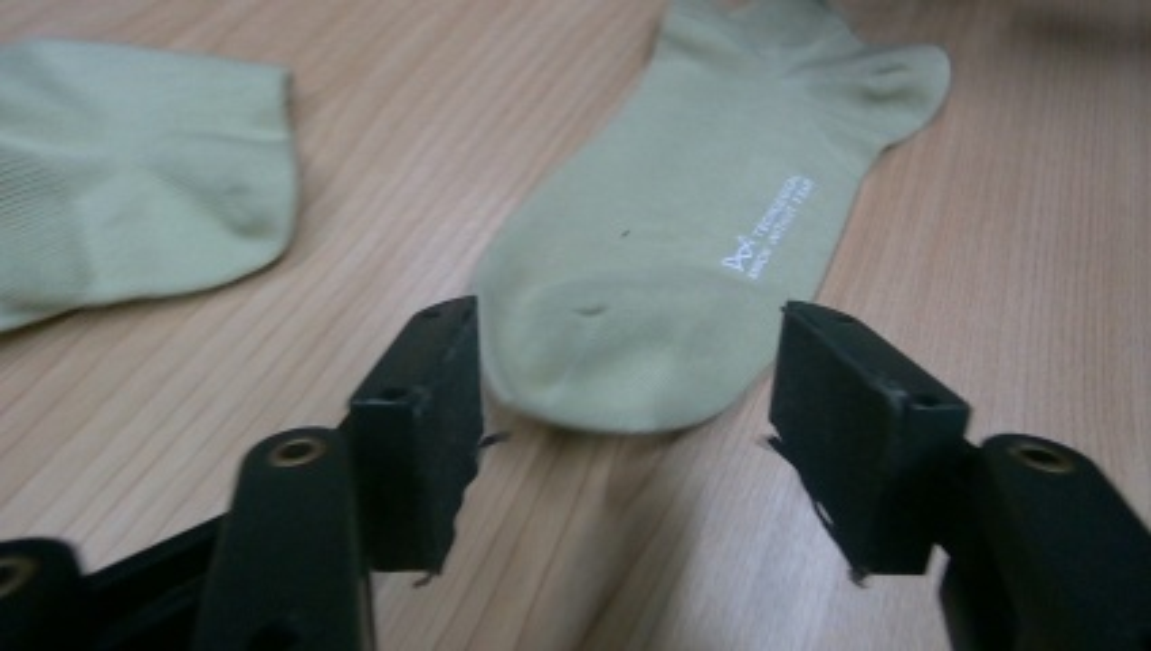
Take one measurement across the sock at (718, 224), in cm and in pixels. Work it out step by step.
Actual span: about 7.9 cm
Opposite edges: (592, 141), (816, 289)
Span in pixels = sqrt((816 - 592)^2 + (289 - 141)^2) = 268 px
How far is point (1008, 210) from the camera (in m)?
0.18
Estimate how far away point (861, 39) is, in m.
0.22
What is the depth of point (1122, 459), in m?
0.14
